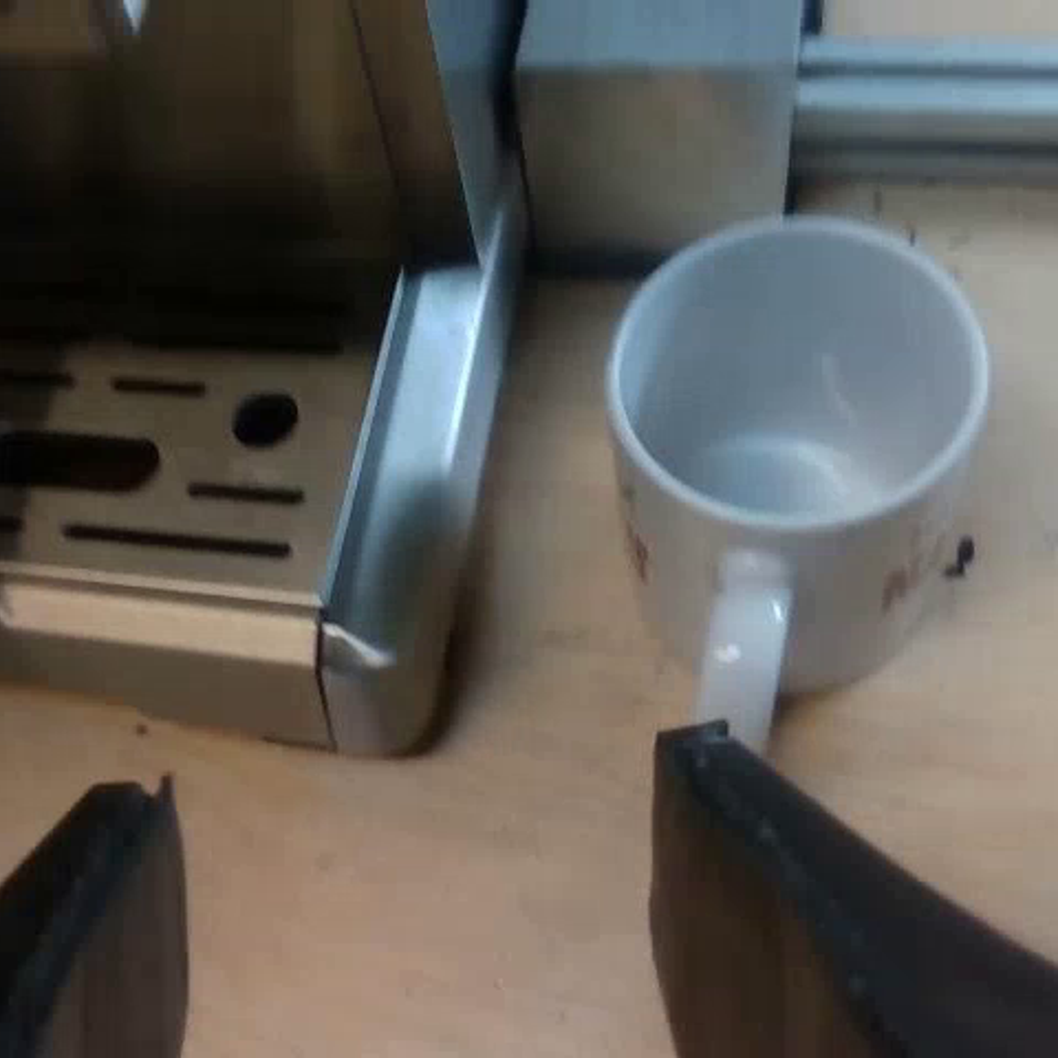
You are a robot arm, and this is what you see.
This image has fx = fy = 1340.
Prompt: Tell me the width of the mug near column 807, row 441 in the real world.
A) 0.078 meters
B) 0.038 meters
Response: A

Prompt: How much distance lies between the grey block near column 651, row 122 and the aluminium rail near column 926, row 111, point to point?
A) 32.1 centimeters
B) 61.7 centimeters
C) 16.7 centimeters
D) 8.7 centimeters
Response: D

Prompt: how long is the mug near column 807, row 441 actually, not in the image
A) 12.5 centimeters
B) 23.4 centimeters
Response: A

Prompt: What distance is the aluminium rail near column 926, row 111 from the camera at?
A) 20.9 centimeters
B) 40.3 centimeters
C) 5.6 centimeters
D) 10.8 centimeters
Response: B

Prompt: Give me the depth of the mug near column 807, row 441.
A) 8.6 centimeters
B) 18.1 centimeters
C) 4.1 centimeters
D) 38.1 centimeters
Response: D

